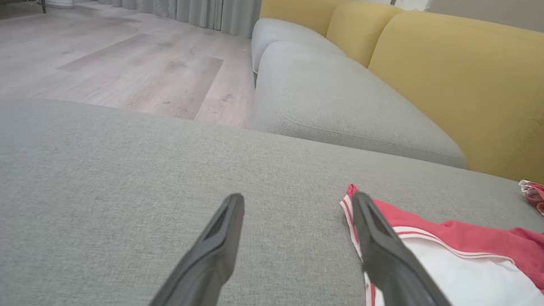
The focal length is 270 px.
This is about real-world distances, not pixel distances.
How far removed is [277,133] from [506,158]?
0.601 m

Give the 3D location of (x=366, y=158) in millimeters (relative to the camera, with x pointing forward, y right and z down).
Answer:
(431, 152, 9)

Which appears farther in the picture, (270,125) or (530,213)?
(270,125)

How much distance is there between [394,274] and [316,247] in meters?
0.176

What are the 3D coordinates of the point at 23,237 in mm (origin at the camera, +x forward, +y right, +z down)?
(202, -181, 62)

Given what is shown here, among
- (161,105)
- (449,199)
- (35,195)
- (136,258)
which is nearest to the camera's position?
(136,258)

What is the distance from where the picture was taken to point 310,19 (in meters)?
2.613

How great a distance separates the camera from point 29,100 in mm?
421

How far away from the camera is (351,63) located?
1326 millimetres

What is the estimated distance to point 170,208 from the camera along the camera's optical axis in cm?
24.9

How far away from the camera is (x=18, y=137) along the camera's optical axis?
312 mm

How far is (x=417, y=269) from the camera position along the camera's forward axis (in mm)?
66

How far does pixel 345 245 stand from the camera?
0.245 m

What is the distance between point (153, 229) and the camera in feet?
0.743

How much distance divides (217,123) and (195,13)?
2619 millimetres

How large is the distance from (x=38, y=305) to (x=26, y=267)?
0.033m

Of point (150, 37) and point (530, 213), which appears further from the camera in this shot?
point (150, 37)

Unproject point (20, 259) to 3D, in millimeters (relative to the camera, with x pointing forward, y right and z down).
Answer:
(187, -172, 73)

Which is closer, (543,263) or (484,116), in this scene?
(543,263)

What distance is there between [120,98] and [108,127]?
1.055m

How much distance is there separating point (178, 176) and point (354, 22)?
1958mm

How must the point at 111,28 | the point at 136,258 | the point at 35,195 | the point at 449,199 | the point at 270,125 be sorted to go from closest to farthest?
the point at 136,258 → the point at 35,195 → the point at 449,199 → the point at 270,125 → the point at 111,28

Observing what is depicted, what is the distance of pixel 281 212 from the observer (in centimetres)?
26.9
